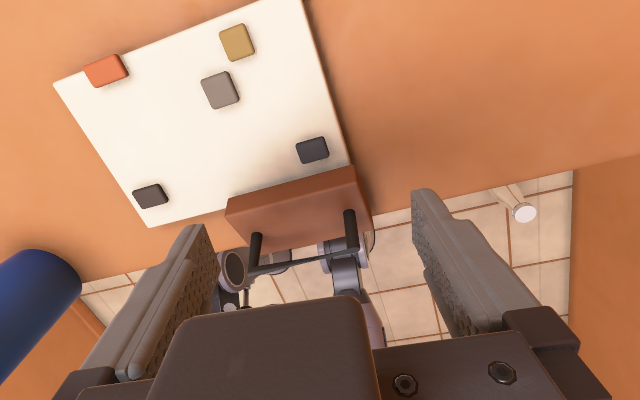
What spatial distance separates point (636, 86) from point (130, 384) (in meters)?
0.273

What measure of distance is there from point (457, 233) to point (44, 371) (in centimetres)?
174.5

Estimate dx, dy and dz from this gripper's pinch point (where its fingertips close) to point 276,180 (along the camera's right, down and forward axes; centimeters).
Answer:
(-2.5, -2.8, 6.4)

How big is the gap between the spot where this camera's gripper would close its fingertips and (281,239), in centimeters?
8.1

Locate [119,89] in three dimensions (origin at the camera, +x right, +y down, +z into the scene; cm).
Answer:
(-12.1, -6.6, 19.9)

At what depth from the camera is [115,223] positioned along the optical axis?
0.868 feet

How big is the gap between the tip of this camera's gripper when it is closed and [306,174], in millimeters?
68

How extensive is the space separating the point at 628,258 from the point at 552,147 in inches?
38.28

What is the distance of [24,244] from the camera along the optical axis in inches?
11.11

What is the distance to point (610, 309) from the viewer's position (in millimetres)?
1027

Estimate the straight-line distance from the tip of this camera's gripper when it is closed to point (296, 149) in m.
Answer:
0.067

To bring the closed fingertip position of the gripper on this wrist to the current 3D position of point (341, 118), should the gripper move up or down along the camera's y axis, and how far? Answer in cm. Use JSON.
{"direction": "up", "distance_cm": 6.7}

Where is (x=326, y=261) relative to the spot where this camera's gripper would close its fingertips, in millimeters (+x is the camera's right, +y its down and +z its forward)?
(18, 115, 543)

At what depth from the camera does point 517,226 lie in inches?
45.40

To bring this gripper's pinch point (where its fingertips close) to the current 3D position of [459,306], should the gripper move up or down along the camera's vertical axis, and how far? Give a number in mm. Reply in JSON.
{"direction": "down", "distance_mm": 19}

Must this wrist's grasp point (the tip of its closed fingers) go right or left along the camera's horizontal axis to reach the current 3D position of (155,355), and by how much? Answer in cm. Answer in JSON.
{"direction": "left", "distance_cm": 4.5}

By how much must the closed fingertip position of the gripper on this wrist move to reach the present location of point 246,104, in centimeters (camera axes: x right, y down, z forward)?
(-4.0, -7.2, 4.0)

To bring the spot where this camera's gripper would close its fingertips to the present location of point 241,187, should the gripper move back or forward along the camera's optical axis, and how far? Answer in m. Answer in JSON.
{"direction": "forward", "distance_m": 0.068}

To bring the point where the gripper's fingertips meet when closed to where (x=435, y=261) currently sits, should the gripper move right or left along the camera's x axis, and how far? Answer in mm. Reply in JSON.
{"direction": "right", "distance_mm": 48}

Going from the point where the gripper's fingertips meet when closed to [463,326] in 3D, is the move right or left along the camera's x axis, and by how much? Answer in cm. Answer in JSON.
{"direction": "right", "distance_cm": 4.9}
